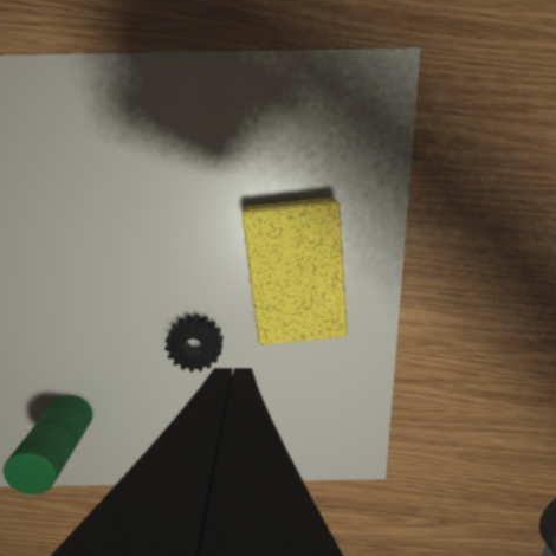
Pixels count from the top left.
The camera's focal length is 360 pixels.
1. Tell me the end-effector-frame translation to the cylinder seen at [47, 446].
Left 15.9 centimetres, down 15.9 centimetres, forward 13.3 centimetres
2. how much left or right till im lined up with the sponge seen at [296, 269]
Right 3.3 centimetres
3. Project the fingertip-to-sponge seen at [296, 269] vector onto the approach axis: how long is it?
16.0 centimetres
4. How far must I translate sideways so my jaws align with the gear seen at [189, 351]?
Left 5.6 centimetres
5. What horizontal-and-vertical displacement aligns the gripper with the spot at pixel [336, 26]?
Right 6.0 centimetres, up 15.2 centimetres
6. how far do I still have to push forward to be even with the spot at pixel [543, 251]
19.3 centimetres
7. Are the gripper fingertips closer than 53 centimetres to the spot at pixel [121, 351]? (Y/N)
Y
